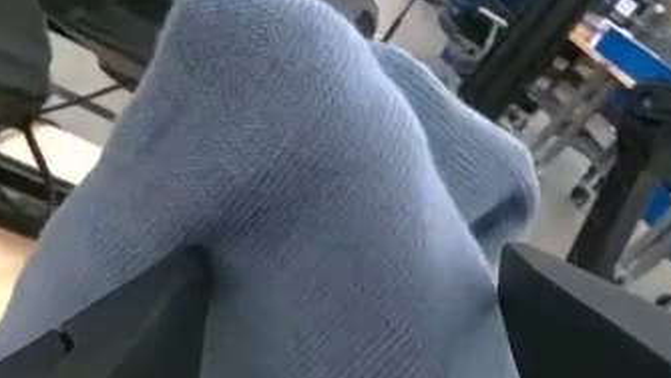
Would you say pixel (x=163, y=79) sits under 5.8 centimeters away from the camera? (yes/no)
Answer: No
Need depth of pixel (x=11, y=69) from the camera.
Answer: 47.9 centimeters
Depth to pixel (x=23, y=69), please.
Answer: 48.4 centimeters
Check whether the distance from the camera to pixel (x=382, y=183) is below 5 centimeters. (yes/no)
Answer: No
Based on this photo, what's the distance between pixel (x=382, y=183) and pixel (x=11, y=69)?
Answer: 46.8 centimeters
Distance of pixel (x=105, y=374) from the lens?
Answer: 6.4 centimeters
